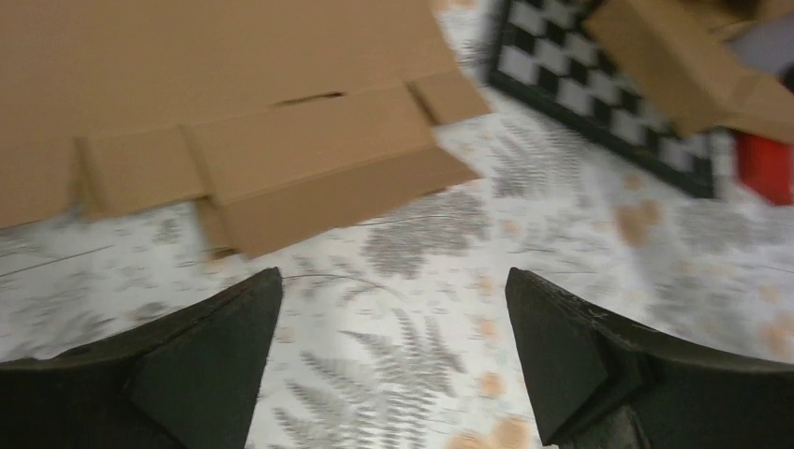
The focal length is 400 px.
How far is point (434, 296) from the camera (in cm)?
31.3
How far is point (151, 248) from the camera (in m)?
0.253
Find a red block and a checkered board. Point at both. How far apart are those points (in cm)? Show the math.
Red block: at (765, 161), depth ≈ 51.2 cm
Checkered board: at (552, 69), depth ≈ 41.8 cm
Difference in the image plane ≈ 32.0 cm
Depth difference = 51.2 − 41.8 = 9.4 cm
Straight-line distance = √(difference in the image plane² + depth difference²) = √(32.0² + 9.4²) = 33.4 cm
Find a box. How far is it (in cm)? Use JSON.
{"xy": [710, 93], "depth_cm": 42.2}
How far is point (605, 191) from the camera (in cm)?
42.2
